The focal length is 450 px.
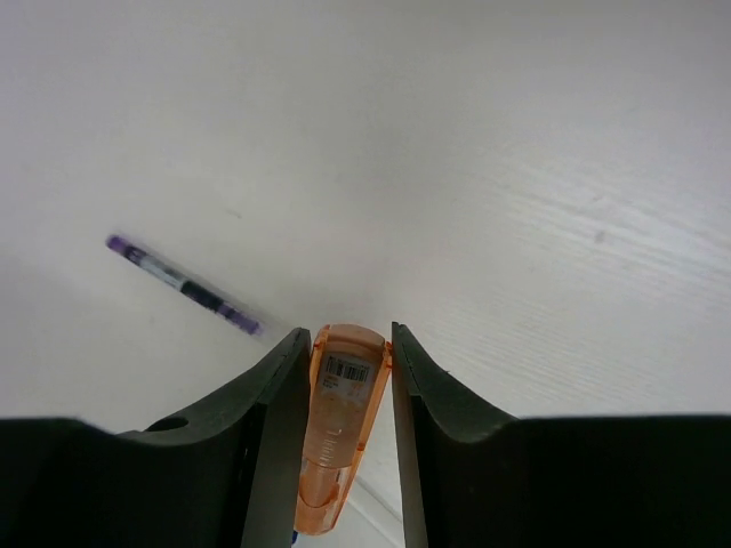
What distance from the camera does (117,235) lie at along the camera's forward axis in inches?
11.11

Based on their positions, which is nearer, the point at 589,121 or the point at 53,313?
the point at 589,121

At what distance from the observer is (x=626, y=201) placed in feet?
0.756

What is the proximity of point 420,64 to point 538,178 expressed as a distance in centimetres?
8.8

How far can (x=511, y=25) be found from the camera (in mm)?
233

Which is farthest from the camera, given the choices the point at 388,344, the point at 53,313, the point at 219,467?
the point at 53,313

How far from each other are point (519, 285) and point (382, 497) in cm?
14.7

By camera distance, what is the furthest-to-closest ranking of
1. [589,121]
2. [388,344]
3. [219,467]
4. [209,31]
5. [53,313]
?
[53,313], [209,31], [589,121], [388,344], [219,467]

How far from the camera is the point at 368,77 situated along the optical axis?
0.248 m

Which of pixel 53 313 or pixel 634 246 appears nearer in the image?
pixel 634 246

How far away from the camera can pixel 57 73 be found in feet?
0.922

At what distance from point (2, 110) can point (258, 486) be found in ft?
1.119

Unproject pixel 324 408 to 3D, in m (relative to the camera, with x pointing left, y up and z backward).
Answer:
(0.014, -0.043, -0.149)

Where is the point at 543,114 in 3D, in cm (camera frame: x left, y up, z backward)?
(-9.2, 8.5, -23.4)

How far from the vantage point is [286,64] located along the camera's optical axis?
0.255m

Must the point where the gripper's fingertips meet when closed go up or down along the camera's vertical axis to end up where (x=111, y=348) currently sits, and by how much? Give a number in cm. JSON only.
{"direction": "down", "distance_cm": 2.7}

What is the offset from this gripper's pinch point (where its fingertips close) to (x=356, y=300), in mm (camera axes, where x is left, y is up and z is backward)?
(1, 6, -110)

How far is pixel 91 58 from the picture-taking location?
27.6 cm

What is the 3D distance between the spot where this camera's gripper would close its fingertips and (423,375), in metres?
0.053

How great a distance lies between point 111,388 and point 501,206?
0.268m

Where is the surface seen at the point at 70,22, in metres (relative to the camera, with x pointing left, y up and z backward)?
(0.184, 0.158, -0.277)

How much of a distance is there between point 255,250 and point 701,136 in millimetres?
243

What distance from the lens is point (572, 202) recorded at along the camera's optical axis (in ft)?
0.771

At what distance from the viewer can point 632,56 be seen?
0.225 metres

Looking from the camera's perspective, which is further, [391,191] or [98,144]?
[98,144]

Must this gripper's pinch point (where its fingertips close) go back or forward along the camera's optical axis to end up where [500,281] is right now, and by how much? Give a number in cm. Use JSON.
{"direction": "forward", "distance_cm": 9.5}

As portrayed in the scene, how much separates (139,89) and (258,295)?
14.5cm
